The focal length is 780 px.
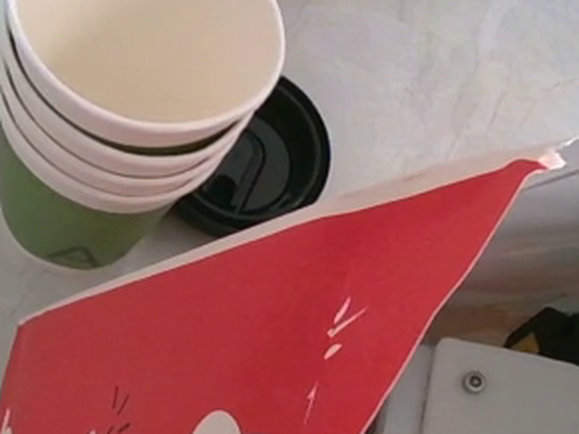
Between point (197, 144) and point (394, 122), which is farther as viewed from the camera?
point (394, 122)

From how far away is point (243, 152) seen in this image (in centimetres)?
40.7

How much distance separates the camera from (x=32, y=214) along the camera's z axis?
31.1 cm

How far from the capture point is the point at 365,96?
489 millimetres

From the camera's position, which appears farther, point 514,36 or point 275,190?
point 514,36

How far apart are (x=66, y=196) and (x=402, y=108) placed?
0.901 feet

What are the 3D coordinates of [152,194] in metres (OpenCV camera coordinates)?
(-0.047, -0.008, 0.271)

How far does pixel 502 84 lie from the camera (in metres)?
0.55

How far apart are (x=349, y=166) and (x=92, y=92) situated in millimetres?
173

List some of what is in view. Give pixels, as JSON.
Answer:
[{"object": "bag", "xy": [247, 389]}]

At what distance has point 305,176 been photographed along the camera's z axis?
16.02 inches

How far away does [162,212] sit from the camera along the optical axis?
12.38 inches

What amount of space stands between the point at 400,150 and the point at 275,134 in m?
0.10

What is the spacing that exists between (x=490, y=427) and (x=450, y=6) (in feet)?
1.38

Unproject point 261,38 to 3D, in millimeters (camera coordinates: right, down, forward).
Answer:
(-9, -60, 270)

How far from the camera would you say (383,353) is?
3.61 inches

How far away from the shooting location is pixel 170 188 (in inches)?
10.72

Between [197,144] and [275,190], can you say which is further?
[275,190]
